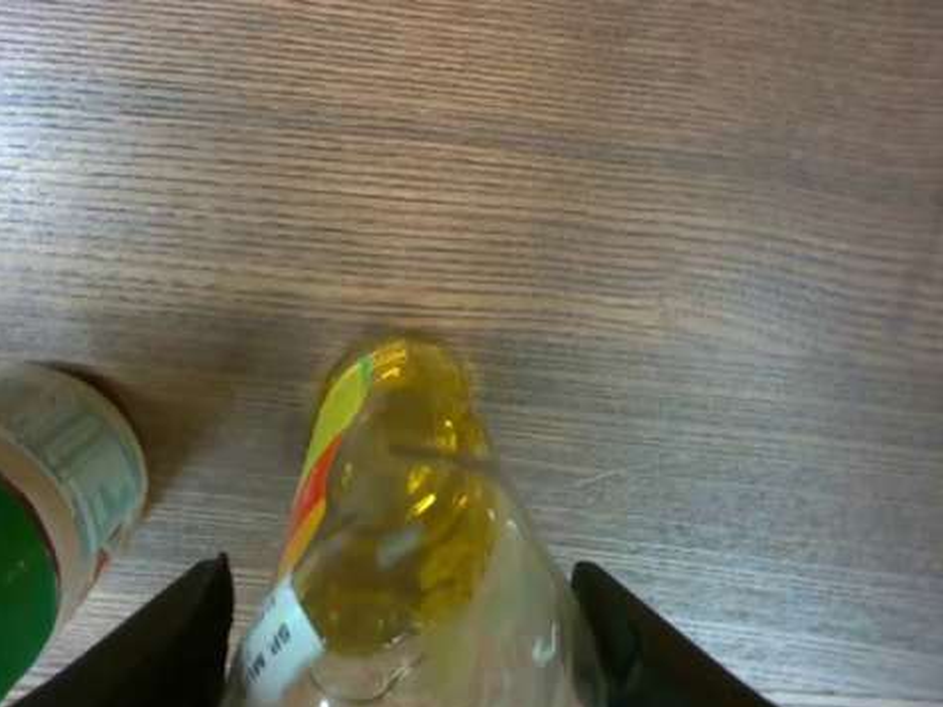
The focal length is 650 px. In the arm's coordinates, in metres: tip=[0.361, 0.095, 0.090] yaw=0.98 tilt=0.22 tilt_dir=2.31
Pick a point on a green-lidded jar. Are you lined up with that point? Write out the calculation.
Green-lidded jar: pixel (10, 455)
Spot straight below the gripper: (382, 400)
Error right in the picture ≈ -0.082 m
Error up in the picture ≈ 0.004 m
Picture right, in the arm's axes = (cos(yaw), sin(yaw)) = (cos(0.98), sin(0.98)) = (0.557, 0.830)
Picture up, in the arm's axes = (-sin(yaw), cos(yaw)) = (-0.830, 0.557)
Move = error right × picture right + error up × picture up = -0.082 × (0.557, 0.830) + 0.004 × (-0.830, 0.557) = (-0.049, -0.066) m
Target = tip + move = (0.361, 0.095) + (-0.049, -0.066) = (0.312, 0.029) m
Length of the move = √((-0.049)² + (-0.066)²) = 0.082 m
Lined up (within 0.02 m)? 0.082 ≥ 0.02, so no
